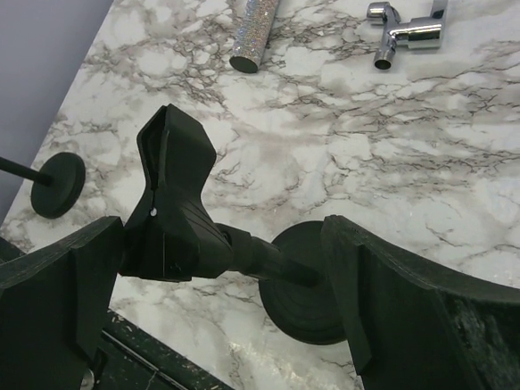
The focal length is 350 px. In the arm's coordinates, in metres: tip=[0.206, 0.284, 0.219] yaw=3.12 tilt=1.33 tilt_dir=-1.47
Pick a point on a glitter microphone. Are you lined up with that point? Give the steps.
Glitter microphone: pixel (251, 38)
Spot straight below the gripper: (333, 285)
Gap right in the picture ≈ -0.057 m
Gap up in the picture ≈ 0.293 m
Picture right, in the arm's axes = (cos(yaw), sin(yaw)) = (cos(3.12), sin(3.12)) = (-1.000, 0.022)
Picture up, in the arm's axes = (-sin(yaw), cos(yaw)) = (-0.022, -1.000)
Move = gap right * picture right + gap up * picture up = -0.057 * (-1.000, 0.022) + 0.293 * (-0.022, -1.000) = (0.051, -0.294) m
Target = tip + move = (0.206, 0.284) + (0.051, -0.294) = (0.257, -0.010) m
Length of the move = sqrt(0.051^2 + (-0.294)^2) = 0.298 m
Lined up (within 0.02 m)? 0.298 >= 0.02, so no
